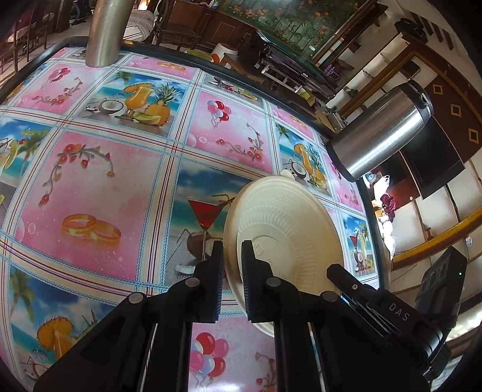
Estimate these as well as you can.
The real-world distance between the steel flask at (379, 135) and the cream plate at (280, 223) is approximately 0.33 meters.
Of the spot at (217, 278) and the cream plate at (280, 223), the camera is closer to the spot at (217, 278).
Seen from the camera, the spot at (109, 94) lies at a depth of 0.18 meters.
